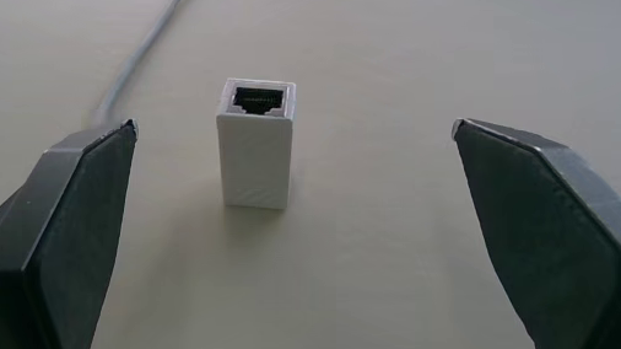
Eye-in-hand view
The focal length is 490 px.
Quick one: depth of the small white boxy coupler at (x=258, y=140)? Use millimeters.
~125 millimeters

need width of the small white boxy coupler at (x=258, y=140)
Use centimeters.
~1.9 centimeters

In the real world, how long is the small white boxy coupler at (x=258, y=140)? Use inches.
~1.4 inches

